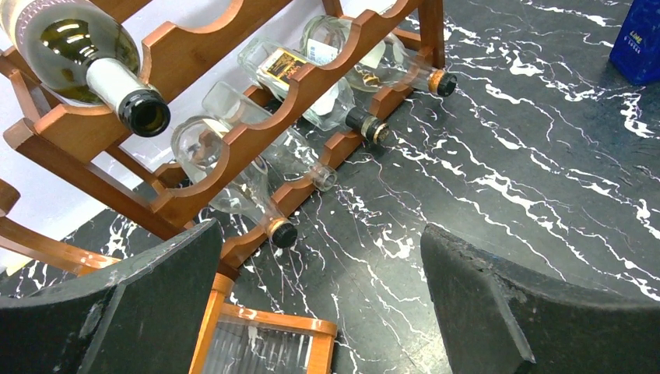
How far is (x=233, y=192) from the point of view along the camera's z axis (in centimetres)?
41.6

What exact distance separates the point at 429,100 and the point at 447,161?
0.112 m

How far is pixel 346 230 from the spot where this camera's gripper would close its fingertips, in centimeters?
26.1

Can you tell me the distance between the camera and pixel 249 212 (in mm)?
402

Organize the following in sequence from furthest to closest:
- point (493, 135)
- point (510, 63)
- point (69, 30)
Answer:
point (510, 63) → point (493, 135) → point (69, 30)

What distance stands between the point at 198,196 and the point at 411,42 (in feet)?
1.242

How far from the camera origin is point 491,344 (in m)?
0.086

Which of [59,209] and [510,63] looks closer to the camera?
[510,63]

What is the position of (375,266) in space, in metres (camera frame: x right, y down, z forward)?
(0.057, 0.083, 0.371)

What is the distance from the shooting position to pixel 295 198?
43.0 cm

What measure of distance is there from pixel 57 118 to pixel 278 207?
229 millimetres

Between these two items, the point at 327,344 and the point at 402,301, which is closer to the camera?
the point at 327,344

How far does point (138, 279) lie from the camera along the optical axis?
3.39 inches

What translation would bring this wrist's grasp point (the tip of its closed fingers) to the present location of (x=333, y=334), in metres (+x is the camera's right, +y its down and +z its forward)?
(0.012, 0.121, 0.172)

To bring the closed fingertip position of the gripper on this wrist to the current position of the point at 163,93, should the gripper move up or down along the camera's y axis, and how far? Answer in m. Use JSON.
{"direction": "up", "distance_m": 0.094}

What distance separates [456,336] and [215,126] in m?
0.441

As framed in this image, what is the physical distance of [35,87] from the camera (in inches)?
13.38

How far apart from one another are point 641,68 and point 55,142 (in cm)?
56.8

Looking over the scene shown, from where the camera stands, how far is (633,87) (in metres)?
0.386

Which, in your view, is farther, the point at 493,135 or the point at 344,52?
the point at 493,135

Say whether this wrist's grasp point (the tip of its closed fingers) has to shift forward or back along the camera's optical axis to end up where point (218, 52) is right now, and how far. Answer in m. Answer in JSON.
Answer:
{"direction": "forward", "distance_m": 0.127}

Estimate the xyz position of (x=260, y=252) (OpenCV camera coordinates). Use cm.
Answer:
(-8.1, 7.9, 42.8)

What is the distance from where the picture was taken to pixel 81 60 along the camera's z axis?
0.241m

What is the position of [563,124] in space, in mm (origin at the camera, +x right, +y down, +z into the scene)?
(281, -77, 389)

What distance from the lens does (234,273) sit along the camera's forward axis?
0.416 m

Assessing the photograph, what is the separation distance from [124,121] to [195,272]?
0.445 ft

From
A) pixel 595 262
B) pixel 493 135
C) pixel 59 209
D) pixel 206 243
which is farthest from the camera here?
pixel 59 209
